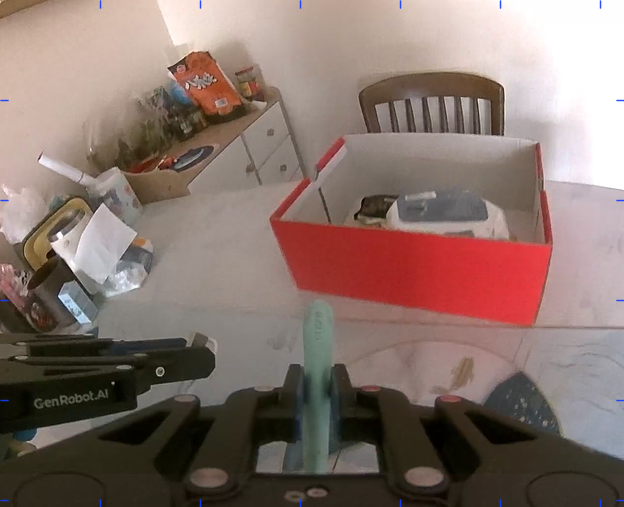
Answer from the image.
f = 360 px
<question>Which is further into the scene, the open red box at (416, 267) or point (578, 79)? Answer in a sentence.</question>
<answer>Of the open red box at (416, 267) and point (578, 79), the more remote from the camera is point (578, 79).</answer>
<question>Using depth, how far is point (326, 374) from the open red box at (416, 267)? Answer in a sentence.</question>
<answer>The distance from point (326, 374) to the open red box at (416, 267) is 237mm.</answer>
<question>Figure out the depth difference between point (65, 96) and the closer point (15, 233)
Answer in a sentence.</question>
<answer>Behind point (15, 233), at a greater camera distance, sits point (65, 96), by 199mm.</answer>
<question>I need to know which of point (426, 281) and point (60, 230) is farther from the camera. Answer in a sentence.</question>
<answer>Between point (60, 230) and point (426, 281), the one that lies farther from the camera is point (60, 230).</answer>
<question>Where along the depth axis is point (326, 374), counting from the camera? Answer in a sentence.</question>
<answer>Measured from the camera, point (326, 374) is 115mm away.</answer>
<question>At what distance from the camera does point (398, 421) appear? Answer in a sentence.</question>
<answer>By my estimate, point (398, 421) is 74mm from the camera.</answer>
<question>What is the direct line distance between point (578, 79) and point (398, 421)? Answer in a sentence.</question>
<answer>In the real scene, point (578, 79) and point (398, 421) are separated by 1237mm, point to point.</answer>
